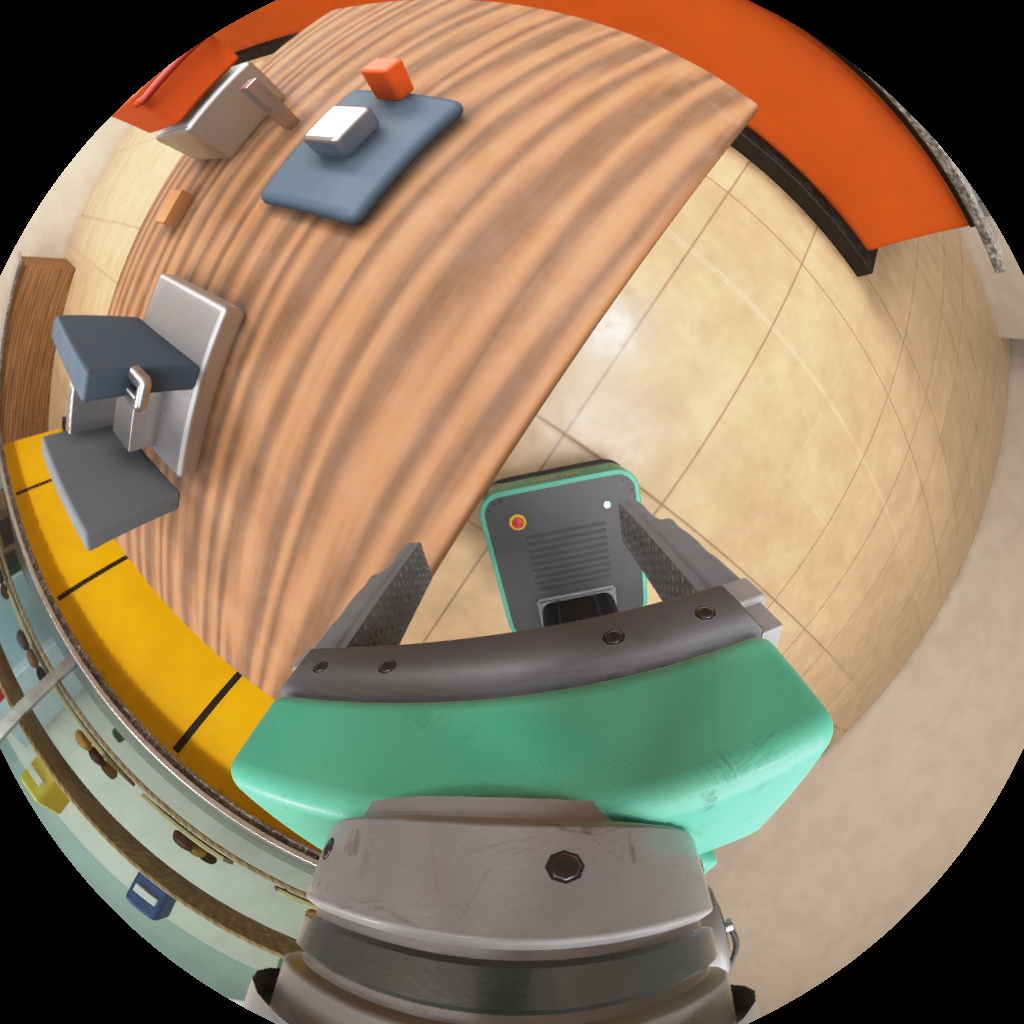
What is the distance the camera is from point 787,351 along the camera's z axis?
0.963 metres

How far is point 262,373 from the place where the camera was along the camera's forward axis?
288mm

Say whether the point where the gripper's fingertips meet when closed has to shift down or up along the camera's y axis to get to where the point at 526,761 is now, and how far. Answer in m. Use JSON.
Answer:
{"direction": "down", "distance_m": 0.019}

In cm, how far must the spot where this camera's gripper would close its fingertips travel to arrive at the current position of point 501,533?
79.1

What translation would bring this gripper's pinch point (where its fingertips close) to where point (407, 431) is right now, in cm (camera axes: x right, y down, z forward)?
(-10.4, -9.3, 12.1)

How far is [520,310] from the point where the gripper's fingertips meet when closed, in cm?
21.5

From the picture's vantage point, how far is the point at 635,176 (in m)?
0.211

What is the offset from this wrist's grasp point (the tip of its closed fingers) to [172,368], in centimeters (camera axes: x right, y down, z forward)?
(-35.4, -16.4, 1.5)

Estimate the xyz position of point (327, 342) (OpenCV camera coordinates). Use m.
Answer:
(-0.187, -0.172, 0.279)

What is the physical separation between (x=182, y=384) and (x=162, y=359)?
1.58 inches

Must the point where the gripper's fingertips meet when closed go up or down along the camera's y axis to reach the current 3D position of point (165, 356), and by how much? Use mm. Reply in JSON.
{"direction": "up", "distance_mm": 185}

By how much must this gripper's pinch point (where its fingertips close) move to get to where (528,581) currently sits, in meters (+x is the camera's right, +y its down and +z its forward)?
(0.045, 0.195, 0.834)

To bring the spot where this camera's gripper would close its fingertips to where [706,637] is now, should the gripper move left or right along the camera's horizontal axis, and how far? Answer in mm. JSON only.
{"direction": "right", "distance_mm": 32}

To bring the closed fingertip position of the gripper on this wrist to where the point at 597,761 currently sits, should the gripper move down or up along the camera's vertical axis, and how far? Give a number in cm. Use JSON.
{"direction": "down", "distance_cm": 1.8}

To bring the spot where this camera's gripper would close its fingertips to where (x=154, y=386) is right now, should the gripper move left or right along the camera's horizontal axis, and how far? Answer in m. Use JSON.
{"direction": "left", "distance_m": 0.363}

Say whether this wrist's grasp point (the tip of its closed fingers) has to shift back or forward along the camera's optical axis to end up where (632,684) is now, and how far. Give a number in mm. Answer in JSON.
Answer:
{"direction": "back", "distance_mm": 135}

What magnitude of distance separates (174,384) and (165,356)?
40mm

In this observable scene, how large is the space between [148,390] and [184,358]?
4.07 inches

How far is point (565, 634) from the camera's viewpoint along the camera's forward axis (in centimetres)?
6.9

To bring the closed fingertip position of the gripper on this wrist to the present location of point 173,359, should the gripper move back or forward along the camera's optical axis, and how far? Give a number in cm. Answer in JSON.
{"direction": "forward", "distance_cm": 2.3}
